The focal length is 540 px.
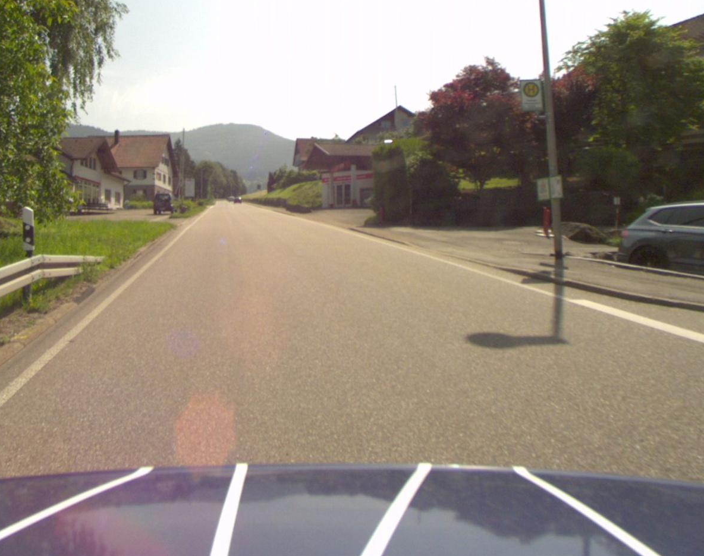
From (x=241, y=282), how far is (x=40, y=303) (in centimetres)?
358

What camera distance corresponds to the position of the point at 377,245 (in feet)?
53.8

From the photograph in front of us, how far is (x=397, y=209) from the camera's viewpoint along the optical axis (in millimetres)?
24446

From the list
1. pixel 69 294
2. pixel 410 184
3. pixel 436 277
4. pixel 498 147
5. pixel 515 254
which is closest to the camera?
pixel 69 294

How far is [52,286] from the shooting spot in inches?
268

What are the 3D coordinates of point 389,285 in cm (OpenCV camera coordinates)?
(54, 10, 953)

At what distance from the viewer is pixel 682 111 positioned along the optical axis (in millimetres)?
23799

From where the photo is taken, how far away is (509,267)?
38.4 ft

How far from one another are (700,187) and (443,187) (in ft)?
30.2

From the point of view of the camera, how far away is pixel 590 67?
89.7 feet

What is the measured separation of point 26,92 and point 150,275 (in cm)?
443

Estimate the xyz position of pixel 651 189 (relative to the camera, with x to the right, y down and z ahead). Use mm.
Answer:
(11277, -3626, 23606)

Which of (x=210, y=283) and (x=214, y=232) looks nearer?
(x=210, y=283)

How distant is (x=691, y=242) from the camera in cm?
1073

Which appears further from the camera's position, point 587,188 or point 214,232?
point 587,188

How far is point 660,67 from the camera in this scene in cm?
2379

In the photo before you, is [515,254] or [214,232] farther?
[214,232]

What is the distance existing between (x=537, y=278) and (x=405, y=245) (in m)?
6.12

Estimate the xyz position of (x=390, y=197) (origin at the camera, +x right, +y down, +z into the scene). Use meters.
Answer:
(1.48, -3.58, 24.37)

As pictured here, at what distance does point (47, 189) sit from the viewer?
823 centimetres

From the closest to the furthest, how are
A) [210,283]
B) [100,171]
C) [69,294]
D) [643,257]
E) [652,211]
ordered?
[69,294] → [210,283] → [643,257] → [652,211] → [100,171]

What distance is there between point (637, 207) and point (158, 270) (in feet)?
60.0

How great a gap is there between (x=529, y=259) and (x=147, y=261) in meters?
8.72
